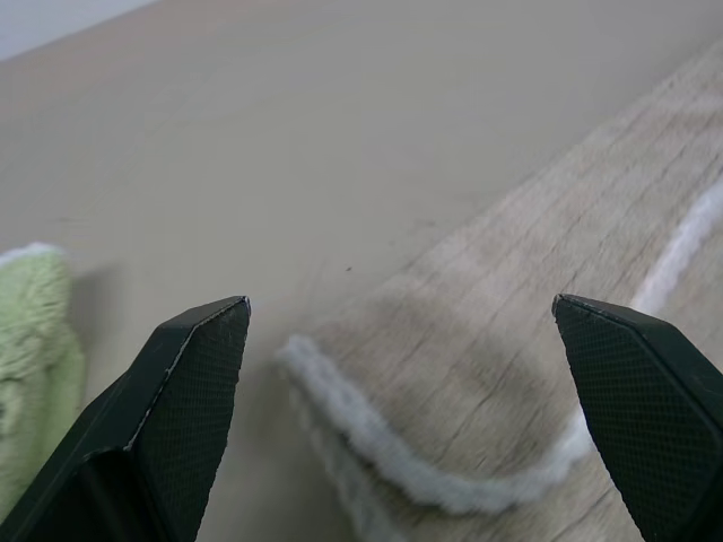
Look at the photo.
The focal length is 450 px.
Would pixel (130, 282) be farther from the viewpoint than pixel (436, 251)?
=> Yes
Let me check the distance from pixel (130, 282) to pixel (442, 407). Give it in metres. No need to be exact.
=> About 0.16 m.
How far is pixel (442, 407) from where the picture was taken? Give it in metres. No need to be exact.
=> That's 0.13 m.
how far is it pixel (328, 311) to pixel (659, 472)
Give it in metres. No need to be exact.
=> Estimated: 0.12 m.
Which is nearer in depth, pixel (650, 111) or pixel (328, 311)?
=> That's pixel (328, 311).
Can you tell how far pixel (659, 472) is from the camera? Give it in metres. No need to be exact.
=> It's about 0.07 m away.
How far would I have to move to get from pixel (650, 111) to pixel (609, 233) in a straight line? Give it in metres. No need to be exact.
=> I get 0.09 m.
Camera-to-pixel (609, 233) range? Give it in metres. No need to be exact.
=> 0.17 m.
